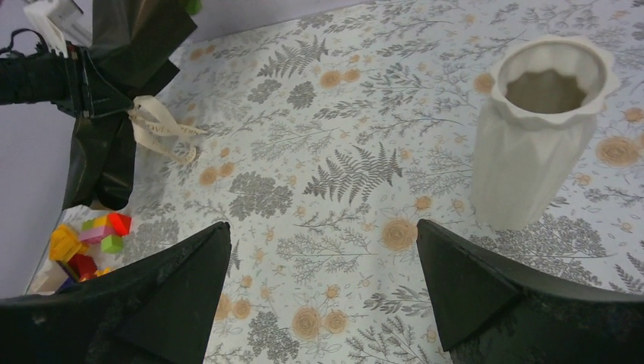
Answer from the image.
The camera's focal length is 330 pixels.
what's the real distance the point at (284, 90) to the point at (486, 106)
44.6 centimeters
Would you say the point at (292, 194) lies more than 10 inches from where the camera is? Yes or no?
Yes
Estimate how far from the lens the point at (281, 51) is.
67.7 centimeters
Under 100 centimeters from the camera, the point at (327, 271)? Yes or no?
Yes
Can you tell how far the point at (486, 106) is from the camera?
24.9 centimeters
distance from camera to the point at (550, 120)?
20.1 centimeters
